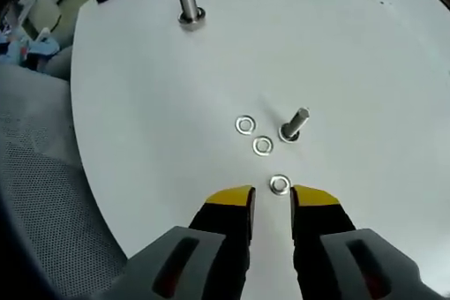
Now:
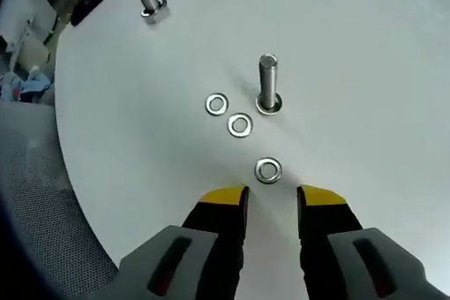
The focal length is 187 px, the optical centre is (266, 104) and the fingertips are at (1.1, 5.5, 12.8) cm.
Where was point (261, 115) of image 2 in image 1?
[281, 141]
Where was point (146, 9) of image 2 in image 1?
[183, 15]
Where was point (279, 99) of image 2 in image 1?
[297, 131]
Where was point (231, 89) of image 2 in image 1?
[259, 115]
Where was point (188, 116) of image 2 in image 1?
[218, 130]
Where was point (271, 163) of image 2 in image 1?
[283, 180]
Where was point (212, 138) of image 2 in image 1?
[236, 153]
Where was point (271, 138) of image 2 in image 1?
[286, 161]
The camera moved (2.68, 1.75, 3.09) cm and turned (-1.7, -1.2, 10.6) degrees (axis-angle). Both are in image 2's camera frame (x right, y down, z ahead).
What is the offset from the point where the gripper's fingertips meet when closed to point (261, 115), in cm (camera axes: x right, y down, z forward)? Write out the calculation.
Same point in image 1: (281, 141)
Lens distortion: small
Without the rotation = (281, 141) rotated by (1.7, 1.2, -10.6) degrees = (291, 132)
Parallax in x = 291 - 261 = 30 px
Pixels from centre = 291 - 266 = 25 px
Depth = (focal length * move right - pixels from centre * move ahead) / parallax = (187 * 2.68 - 25 * 3.09) / 30 = (501.16 - 77.25) / 30 = 423.91 / 30 = 14.1 cm
Right of the camera = (x - centre x) * depth / focal length = (261 - 266) * 14.1 / 187 = -0.4 cm
Down from the camera = (y - centre y) * depth / focal length = (115 - 104) * 14.1 / 187 = 0.8 cm
From the fingertips = (right, down, depth) - fingertips = (-0.4, 0.8, 14.1) - (1.1, 5.5, 12.8) = (-1.5, -4.7, 1.3) cm
Between the fingers? no
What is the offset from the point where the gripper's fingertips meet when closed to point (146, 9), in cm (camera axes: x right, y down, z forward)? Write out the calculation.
Same point in image 1: (183, 15)
Lens distortion: too large to triangulate
Depth by eye: about 17.0 cm
Right of the camera: about -14.7 cm
Down from the camera: about -11.6 cm
From the fingertips = (right, down, depth) - fingertips = (-14.7, -11.6, 17.0) - (1.1, 5.5, 12.8) = (-15.8, -17.1, 4.2) cm
Between the fingers? no
